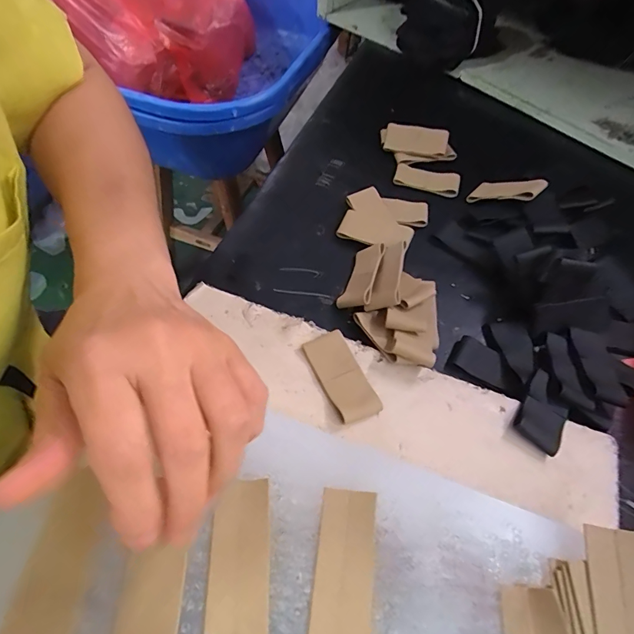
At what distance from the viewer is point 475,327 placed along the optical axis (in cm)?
31.5

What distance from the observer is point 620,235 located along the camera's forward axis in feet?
1.280

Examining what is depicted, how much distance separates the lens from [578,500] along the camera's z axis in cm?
23.3

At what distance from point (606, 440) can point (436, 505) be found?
134mm

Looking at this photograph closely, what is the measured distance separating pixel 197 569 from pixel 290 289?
0.650 ft

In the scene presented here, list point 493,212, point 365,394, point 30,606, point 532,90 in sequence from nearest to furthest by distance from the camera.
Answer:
point 30,606 < point 365,394 < point 493,212 < point 532,90

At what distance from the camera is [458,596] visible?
18.5 centimetres

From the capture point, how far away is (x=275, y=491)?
203 millimetres

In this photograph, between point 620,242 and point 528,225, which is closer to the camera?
point 528,225

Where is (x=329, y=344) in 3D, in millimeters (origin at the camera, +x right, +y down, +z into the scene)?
(8, 18, 267)

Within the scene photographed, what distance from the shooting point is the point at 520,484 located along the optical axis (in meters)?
0.234

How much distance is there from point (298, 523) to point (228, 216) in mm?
799

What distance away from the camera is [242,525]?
19.1 centimetres

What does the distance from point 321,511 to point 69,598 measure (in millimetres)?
115

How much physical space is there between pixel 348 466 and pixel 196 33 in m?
0.697

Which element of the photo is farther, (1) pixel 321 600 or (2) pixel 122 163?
(2) pixel 122 163

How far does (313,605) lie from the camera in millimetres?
178

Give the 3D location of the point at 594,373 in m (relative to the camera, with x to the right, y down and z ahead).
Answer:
(0.189, 0.039, 0.275)

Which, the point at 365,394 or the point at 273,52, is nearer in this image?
the point at 365,394

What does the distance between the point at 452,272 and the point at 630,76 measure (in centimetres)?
47.7

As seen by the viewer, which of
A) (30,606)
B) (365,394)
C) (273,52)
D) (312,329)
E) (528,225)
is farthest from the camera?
(273,52)

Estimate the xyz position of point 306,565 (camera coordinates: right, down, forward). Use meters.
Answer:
(-0.005, 0.117, 0.187)

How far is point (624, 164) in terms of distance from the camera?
0.450m
